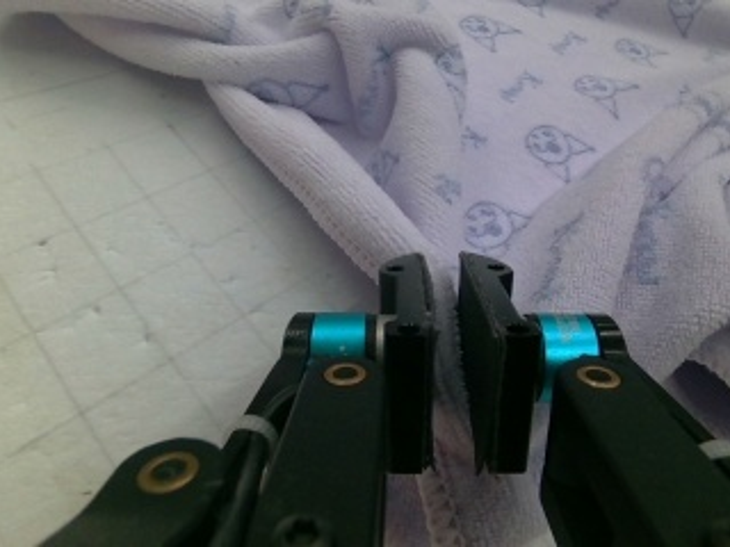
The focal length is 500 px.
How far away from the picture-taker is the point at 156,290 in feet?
0.42

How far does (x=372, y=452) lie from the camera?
5.5cm

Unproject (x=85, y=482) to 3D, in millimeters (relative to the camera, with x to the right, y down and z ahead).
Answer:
(-55, 41, 100)

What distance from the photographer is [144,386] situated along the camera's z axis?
113 mm

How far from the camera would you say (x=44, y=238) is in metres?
0.13

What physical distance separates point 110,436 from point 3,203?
7.3cm

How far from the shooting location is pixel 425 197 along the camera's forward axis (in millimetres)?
129

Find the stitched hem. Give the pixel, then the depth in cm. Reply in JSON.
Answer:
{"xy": [439, 502], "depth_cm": 8.7}

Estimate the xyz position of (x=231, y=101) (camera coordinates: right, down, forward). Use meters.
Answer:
(-0.039, -0.051, 0.149)

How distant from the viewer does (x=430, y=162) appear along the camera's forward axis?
0.448ft

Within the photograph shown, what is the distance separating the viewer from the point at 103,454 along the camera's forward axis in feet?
0.34

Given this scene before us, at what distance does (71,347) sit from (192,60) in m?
0.09

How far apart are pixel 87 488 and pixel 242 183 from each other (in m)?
0.09

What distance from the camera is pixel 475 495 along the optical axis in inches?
3.44

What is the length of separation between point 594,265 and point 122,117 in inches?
5.79

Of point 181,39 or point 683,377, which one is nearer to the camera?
point 683,377

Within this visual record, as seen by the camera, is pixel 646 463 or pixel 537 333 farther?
pixel 537 333

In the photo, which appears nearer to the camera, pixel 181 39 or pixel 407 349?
pixel 407 349
